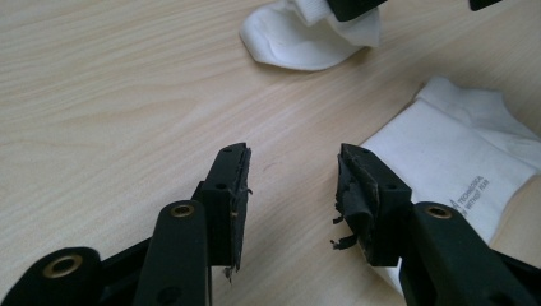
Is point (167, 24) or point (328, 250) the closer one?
point (328, 250)

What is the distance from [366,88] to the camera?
0.652 feet

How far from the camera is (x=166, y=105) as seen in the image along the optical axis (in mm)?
157

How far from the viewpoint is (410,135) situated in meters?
0.17

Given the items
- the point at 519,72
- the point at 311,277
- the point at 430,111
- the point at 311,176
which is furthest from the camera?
the point at 519,72

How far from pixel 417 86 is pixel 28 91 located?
25.1 centimetres

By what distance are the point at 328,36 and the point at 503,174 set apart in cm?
14.3

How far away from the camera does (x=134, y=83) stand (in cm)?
16.2

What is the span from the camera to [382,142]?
0.545ft

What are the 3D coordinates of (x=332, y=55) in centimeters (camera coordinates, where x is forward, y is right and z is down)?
(20.0, 4.5, -7.1)

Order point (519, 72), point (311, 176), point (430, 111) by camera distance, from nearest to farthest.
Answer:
point (311, 176) → point (430, 111) → point (519, 72)

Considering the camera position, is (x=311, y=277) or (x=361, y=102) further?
(x=361, y=102)

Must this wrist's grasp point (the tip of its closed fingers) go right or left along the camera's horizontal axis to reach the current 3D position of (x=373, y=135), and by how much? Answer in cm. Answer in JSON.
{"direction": "right", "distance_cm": 5.4}

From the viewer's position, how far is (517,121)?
0.660ft

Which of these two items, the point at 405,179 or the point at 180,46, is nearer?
the point at 405,179

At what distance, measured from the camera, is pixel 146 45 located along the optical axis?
181 mm

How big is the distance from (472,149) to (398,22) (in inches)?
5.90

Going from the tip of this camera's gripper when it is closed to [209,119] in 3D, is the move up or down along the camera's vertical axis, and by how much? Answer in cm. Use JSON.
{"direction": "up", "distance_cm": 2.7}

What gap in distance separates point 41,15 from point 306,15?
170mm

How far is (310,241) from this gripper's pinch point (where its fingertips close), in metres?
0.04

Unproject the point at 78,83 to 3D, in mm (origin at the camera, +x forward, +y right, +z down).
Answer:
(154, -108, -39)

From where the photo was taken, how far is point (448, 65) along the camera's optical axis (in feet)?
0.78

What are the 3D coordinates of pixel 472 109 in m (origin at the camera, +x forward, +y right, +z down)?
(0.195, 0.143, -0.031)

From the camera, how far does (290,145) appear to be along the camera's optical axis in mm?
158

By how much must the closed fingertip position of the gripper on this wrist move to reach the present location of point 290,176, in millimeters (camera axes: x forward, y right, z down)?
(34, 1, 5)

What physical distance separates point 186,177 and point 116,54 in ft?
0.32

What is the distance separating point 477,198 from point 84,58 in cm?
24.9
